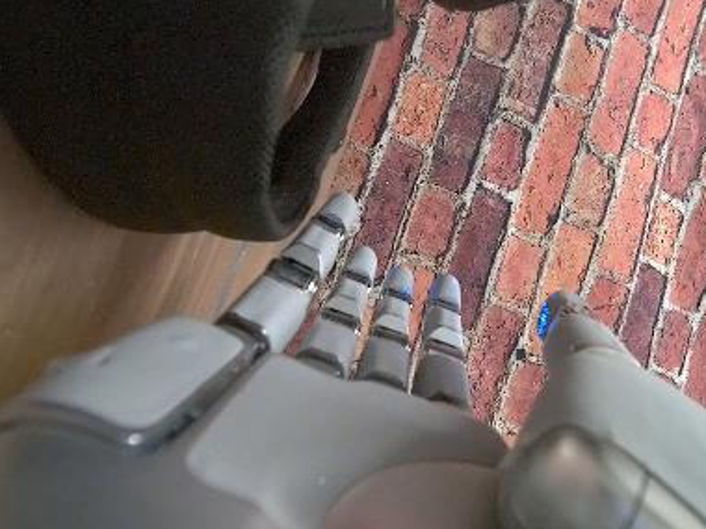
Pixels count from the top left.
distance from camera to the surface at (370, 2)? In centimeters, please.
12.0 cm

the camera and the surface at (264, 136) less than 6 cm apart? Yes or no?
No

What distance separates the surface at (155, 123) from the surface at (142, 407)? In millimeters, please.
52 mm

